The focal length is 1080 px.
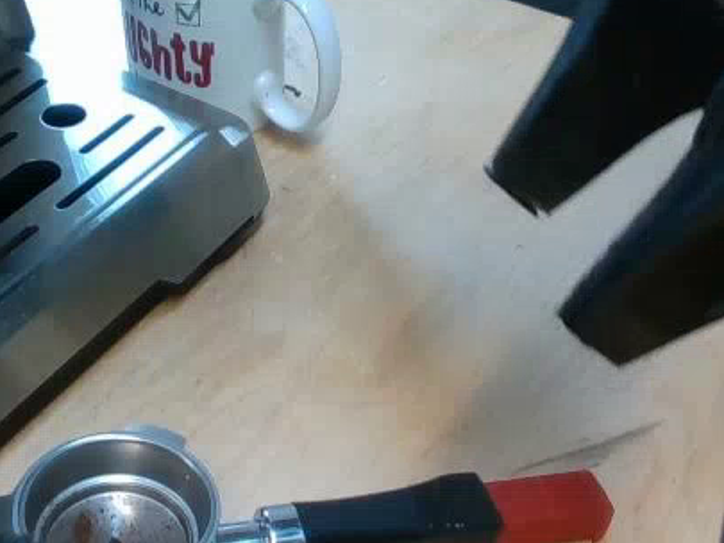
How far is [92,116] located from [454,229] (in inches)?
6.86

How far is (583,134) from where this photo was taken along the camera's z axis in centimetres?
30.0

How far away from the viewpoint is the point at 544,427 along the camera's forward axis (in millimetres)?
432

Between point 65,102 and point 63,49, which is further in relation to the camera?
point 63,49

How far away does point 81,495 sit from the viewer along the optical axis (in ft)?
1.092

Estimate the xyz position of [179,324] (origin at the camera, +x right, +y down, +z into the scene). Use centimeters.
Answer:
(-7.8, 2.3, 46.3)

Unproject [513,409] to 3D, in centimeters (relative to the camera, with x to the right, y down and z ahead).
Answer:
(6.2, 5.6, 43.8)

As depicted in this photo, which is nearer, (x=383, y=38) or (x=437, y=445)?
(x=437, y=445)

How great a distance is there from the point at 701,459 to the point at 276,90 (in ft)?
0.921

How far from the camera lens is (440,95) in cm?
60.9

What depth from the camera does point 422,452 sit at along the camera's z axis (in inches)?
16.46

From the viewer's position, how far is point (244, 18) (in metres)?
0.523

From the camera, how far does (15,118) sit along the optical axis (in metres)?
0.466

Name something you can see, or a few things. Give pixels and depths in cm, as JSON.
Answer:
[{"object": "metal holder", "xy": [122, 527], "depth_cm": 33.1}, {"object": "white mug", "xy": [215, 9], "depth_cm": 51.4}]

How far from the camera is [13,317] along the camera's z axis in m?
0.385

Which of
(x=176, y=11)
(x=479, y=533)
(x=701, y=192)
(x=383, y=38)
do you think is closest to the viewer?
(x=701, y=192)

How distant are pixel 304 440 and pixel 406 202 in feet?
0.525

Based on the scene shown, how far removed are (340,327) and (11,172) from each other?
0.148 m
